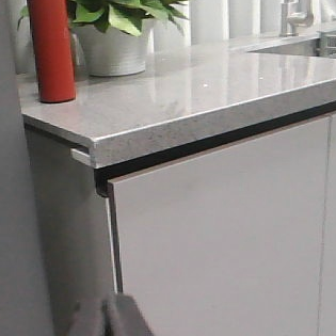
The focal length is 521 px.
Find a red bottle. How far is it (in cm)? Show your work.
Location: (50, 30)
Edge pixels: (32, 34), (69, 29)
Span in the image = √((69 - 32)² + (34 - 29)²) = 37 px
Real span ≈ 6.8 cm
Depth = focal length × real span / span in the image = 521 × 6.8 / 37 = 95.8 cm
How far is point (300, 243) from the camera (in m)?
1.091
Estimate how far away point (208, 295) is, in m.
0.951
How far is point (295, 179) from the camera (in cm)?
102.2
